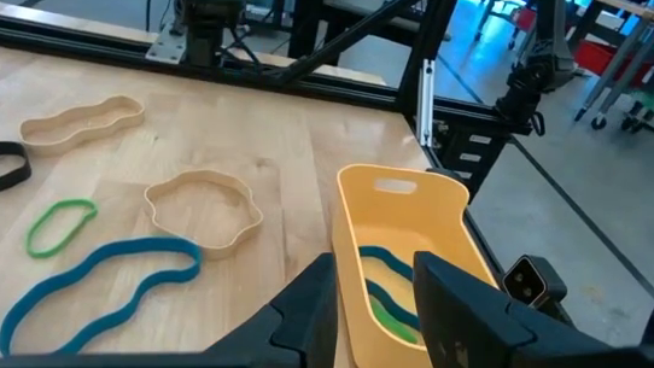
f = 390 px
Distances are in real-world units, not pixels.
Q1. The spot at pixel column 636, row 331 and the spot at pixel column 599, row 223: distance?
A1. 0.81 metres

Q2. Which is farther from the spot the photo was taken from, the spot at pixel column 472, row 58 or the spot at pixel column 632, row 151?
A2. The spot at pixel column 472, row 58

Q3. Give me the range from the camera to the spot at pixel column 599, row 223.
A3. 2.22 metres

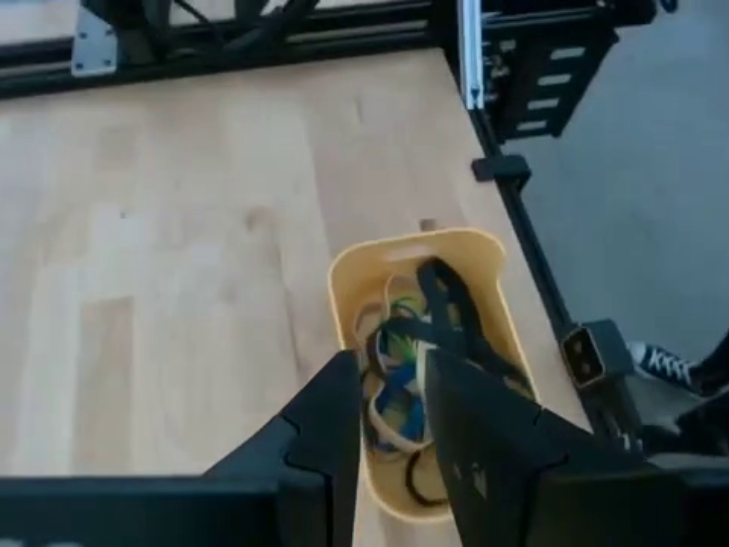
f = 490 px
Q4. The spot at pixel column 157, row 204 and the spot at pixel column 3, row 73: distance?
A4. 0.27 metres

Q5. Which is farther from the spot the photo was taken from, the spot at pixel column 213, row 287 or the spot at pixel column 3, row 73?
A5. The spot at pixel column 3, row 73

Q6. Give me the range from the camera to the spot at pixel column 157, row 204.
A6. 0.49 metres

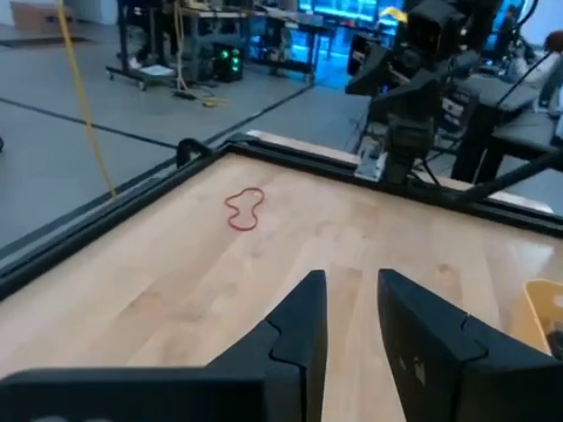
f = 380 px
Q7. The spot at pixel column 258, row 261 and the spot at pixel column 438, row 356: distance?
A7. 0.46 metres

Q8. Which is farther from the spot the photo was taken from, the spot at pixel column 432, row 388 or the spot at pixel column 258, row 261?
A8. The spot at pixel column 258, row 261

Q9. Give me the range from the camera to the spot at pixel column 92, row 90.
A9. 3.96 metres

